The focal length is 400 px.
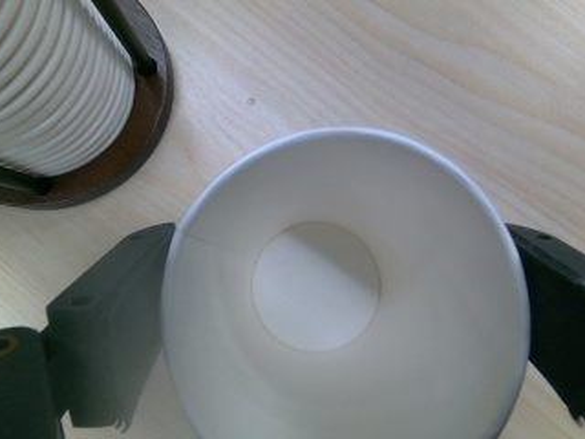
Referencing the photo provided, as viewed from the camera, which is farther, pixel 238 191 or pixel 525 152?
pixel 525 152

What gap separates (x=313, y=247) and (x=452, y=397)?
8.6cm

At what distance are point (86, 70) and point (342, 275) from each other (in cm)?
11.8

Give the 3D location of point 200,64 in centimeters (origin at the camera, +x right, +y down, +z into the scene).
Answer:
(-4.1, -6.9, 17.7)

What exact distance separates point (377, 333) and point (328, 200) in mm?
56

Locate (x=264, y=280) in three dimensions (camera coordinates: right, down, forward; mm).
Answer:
(-12, 25, 165)

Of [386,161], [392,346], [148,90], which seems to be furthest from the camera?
[148,90]

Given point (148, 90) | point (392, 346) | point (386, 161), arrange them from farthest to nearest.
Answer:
point (148, 90), point (392, 346), point (386, 161)

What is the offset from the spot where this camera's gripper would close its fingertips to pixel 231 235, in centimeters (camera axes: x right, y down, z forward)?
(-2.8, -0.4, 0.0)

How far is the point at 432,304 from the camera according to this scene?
11.6cm

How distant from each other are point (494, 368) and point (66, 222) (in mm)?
166

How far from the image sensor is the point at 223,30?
179mm

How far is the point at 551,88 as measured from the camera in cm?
18.0

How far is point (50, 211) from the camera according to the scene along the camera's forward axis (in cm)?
16.9

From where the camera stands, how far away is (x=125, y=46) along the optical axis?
0.141 meters

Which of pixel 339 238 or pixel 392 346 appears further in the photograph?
pixel 339 238

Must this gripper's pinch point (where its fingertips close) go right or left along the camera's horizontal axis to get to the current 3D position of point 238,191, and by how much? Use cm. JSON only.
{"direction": "left", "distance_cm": 2.4}

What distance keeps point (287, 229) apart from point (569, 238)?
126 millimetres

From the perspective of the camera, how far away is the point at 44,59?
0.350ft

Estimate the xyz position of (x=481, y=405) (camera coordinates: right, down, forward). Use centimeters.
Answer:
(4.1, 4.0, 8.4)

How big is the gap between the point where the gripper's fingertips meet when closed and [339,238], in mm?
55

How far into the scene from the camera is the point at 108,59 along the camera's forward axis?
5.34 inches

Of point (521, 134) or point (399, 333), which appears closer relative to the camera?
point (399, 333)

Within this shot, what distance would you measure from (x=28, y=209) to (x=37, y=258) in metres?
0.021

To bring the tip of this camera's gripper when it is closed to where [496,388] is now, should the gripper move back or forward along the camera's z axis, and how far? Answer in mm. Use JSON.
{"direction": "back", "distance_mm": 29}

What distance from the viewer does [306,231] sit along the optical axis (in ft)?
0.546

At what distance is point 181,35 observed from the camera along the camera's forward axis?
0.586 ft
